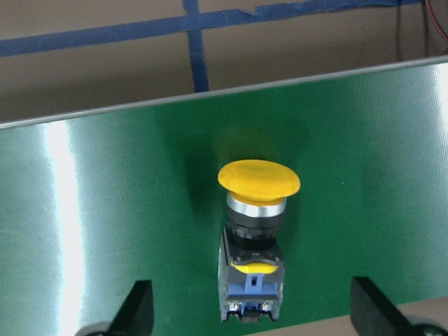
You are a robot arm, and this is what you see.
What side-to-side motion aligns the claw with the yellow-capped button near (259, 182) (centimeters)? Digits only. Count left as positive.
-0.5
What is the depth value of the yellow-capped button near (259, 182) (centimeters)? Digits only.
15.7
How much do I need to move up or down, in my own frame, to center the gripper on the yellow-capped button near (259, 182) (centimeters)? Digits only. Use signs: + is up.
+5.1
